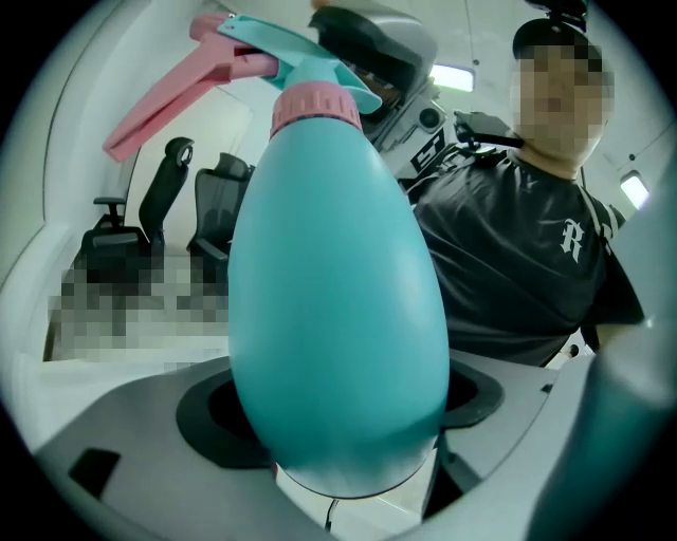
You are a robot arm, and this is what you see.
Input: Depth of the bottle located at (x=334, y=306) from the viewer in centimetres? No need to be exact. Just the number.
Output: 6
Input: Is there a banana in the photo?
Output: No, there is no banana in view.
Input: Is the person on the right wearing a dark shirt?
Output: Yes, a black one.
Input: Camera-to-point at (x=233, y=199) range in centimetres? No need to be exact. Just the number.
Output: 112
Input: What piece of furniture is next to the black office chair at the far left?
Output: Another black office chair is next to it.
